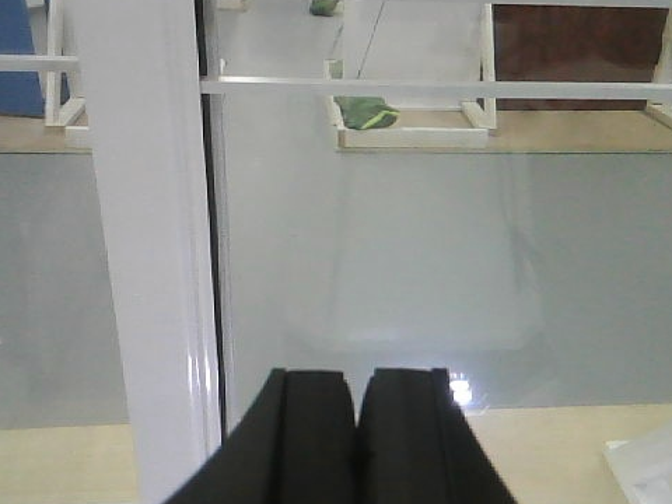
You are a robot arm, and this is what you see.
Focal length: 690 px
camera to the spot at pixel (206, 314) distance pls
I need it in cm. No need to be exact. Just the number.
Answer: 57
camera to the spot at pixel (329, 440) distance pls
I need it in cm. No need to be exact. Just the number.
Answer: 10
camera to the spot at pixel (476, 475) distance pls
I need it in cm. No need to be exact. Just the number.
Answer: 9
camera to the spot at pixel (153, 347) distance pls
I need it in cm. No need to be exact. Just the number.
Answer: 60
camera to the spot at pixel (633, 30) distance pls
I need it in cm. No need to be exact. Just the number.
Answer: 50
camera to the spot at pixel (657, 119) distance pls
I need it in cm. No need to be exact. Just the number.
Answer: 53
